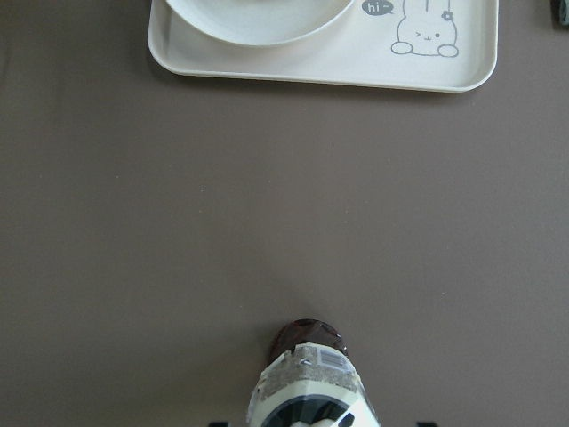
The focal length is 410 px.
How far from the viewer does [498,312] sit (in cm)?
34.6

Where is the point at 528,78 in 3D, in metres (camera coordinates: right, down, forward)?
(0.216, -0.119, 0.365)

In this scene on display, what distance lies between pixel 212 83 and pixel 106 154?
0.12m

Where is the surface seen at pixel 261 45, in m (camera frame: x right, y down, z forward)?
(-0.020, -0.142, 0.350)

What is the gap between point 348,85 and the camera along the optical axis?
1.212ft

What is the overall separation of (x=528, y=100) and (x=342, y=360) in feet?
0.95

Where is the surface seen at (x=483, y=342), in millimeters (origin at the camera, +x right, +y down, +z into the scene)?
(166, 110, 344)

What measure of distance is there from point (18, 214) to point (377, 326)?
331mm

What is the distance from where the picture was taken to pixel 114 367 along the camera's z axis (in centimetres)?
35.1

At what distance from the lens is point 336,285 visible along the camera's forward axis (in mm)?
353

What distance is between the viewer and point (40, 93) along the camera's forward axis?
1.239 ft

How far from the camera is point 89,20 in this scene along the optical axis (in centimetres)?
38.3

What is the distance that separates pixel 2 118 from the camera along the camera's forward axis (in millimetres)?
376

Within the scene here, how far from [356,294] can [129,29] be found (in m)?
0.32

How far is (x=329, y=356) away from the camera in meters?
0.23

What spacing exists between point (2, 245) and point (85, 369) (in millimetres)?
133

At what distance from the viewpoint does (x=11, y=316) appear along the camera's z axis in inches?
14.09

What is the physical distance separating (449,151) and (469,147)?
0.02 metres

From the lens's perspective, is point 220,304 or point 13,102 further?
point 13,102

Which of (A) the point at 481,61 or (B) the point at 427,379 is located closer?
(B) the point at 427,379
